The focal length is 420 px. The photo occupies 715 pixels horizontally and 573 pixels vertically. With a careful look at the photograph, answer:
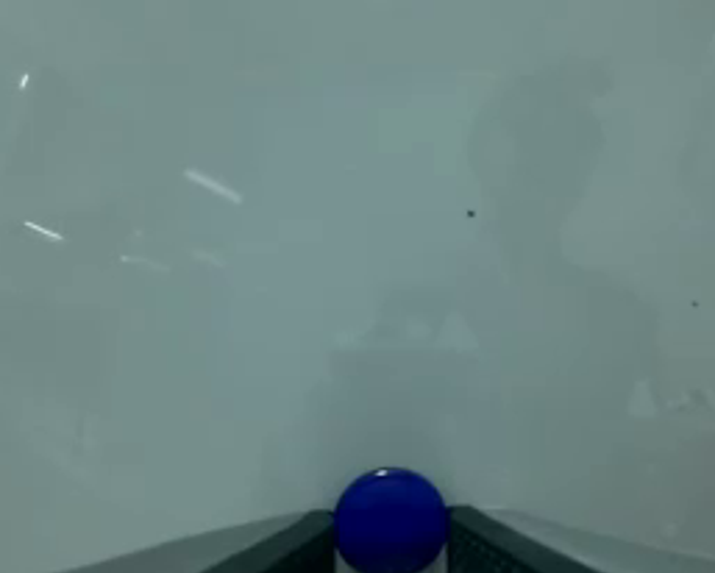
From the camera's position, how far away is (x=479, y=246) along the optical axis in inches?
4.64

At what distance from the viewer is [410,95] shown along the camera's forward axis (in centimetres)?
12.8

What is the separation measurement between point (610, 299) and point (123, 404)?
148mm

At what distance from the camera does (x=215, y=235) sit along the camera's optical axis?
118 mm

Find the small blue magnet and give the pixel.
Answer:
(388, 521)

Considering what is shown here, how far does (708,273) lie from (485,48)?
0.360 ft

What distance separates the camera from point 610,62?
13.0 centimetres

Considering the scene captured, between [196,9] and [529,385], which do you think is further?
[196,9]

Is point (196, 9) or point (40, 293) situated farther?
point (196, 9)

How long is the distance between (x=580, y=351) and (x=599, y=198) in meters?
0.05

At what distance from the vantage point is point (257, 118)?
0.12 meters

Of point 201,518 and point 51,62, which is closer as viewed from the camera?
point 201,518

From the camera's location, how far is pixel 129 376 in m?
0.11

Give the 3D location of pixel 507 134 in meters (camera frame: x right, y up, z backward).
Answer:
(0.047, 0.048, -0.124)

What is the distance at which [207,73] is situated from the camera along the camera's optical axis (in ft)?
0.42

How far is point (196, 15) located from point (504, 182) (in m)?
0.13

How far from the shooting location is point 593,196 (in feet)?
0.39

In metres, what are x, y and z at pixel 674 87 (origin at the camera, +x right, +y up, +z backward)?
(0.122, 0.078, -0.129)
